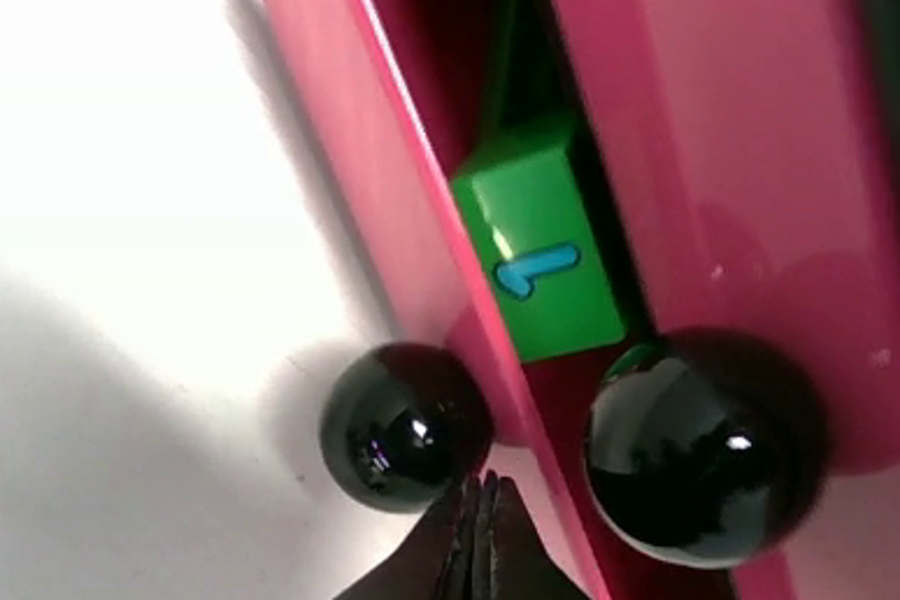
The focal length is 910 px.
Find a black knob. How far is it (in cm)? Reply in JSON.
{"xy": [408, 424], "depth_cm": 15.0}
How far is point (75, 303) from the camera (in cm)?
16.5
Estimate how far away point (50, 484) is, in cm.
16.9
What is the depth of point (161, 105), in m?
0.165
